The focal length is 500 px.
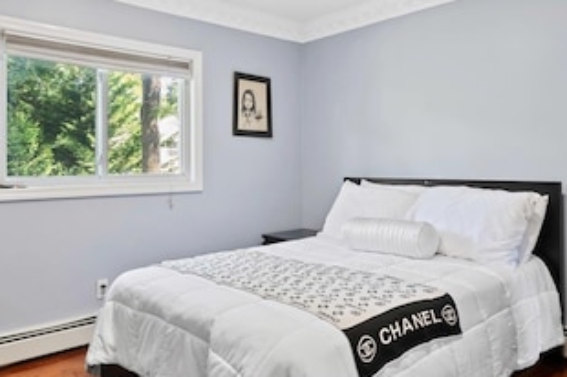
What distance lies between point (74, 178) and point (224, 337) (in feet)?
6.34

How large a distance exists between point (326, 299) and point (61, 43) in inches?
89.4

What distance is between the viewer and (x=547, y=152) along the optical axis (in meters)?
2.98

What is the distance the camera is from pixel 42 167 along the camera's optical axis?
3013 mm

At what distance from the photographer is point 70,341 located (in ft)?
9.93

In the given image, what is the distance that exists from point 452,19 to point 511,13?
15.0 inches

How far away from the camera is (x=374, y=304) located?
184 centimetres

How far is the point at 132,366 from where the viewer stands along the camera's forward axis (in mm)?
2126

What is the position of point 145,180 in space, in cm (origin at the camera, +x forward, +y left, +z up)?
(344, 98, 6)

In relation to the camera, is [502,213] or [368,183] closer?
[502,213]

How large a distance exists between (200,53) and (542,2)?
2.25 m

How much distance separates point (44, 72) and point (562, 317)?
341cm

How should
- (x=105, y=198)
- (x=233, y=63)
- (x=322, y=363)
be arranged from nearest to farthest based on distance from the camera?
(x=322, y=363) < (x=105, y=198) < (x=233, y=63)

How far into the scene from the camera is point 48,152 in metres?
3.04

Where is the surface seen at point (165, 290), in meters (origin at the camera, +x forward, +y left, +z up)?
(2.07, 0.50, -0.42)

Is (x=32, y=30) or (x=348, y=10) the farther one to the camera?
(x=348, y=10)

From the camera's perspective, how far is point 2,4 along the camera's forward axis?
2.71m

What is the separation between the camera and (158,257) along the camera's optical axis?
11.3 ft

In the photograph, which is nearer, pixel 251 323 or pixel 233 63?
pixel 251 323

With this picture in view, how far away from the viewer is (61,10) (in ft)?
9.64

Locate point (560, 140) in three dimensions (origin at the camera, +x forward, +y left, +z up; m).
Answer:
(2.93, -1.59, 0.28)

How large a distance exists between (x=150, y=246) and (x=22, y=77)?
4.43 ft

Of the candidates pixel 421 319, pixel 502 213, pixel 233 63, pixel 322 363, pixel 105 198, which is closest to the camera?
pixel 322 363
